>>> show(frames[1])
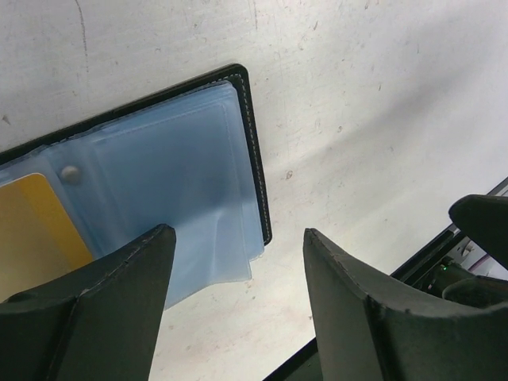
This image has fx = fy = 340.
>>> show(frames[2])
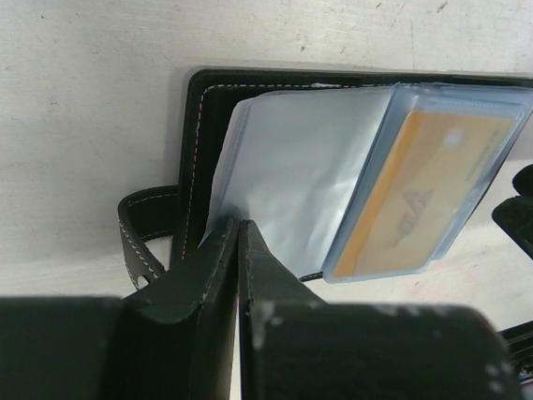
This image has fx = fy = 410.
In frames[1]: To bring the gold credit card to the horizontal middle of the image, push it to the right.
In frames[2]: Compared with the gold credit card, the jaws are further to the left in the image.
